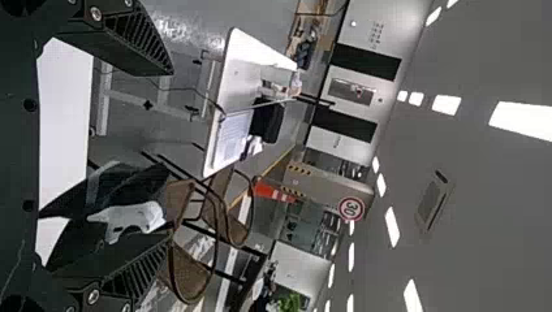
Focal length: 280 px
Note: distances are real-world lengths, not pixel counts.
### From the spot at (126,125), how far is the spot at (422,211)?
As the crow flies, the spot at (126,125) to the spot at (422,211) is 13.6 feet.

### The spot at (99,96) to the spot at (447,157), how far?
The distance separating the spot at (99,96) and the spot at (447,157) is roughly 13.9 feet.

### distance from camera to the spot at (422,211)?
Measured from the camera, the spot at (422,211) is 13.8 feet away.

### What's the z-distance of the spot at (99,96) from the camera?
Relative to the camera, the spot at (99,96) sits at a depth of 4.3 feet.

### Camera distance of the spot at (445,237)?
The z-distance from the camera to the spot at (445,237) is 10.8 feet.

